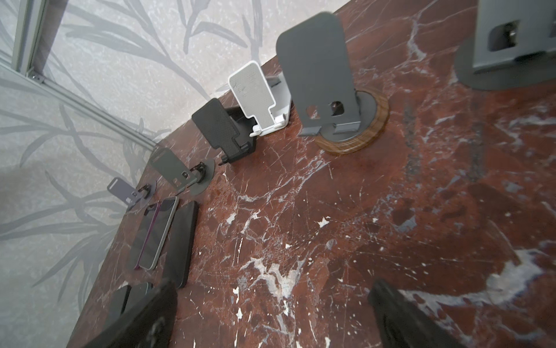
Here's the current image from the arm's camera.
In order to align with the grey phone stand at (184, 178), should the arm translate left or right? left
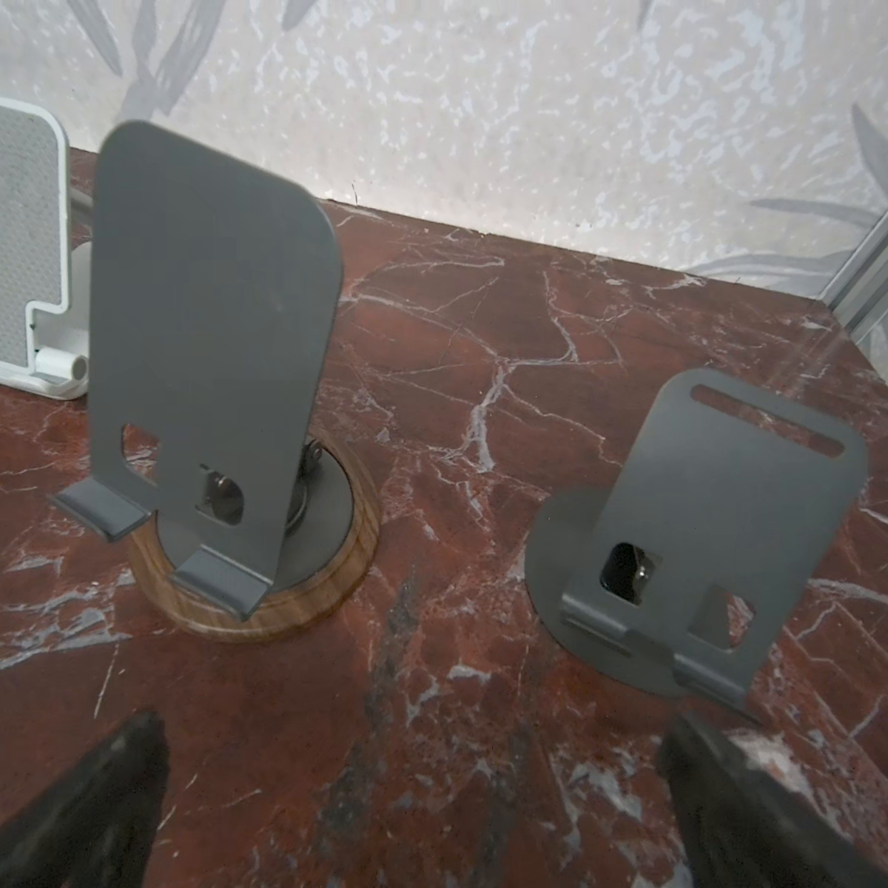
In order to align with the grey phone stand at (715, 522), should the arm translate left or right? right
